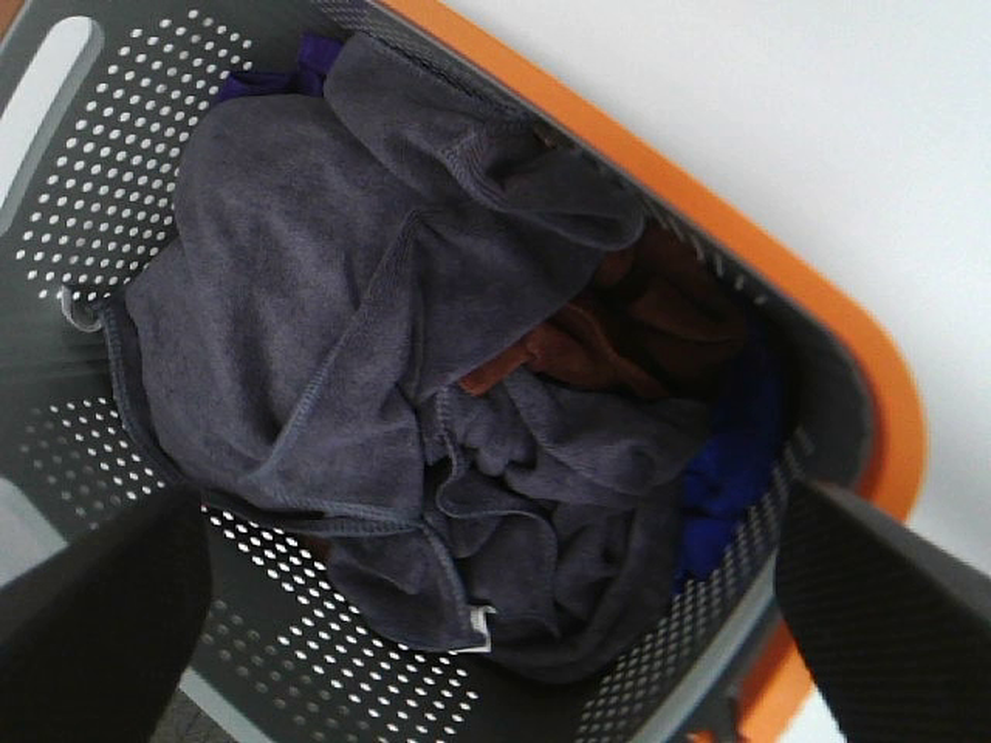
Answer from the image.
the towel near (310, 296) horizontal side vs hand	Left.
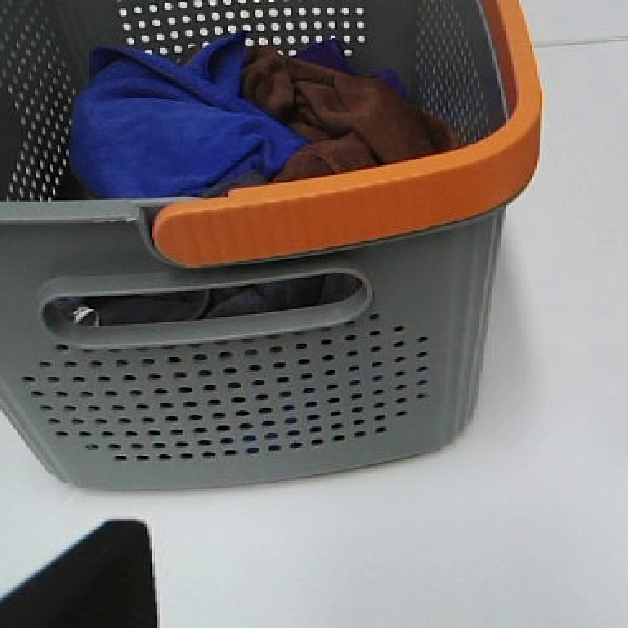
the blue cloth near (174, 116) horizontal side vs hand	Left.
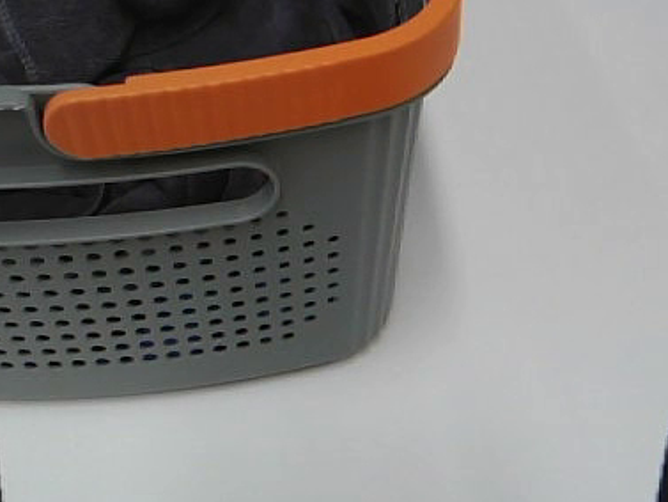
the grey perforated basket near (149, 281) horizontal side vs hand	Left.
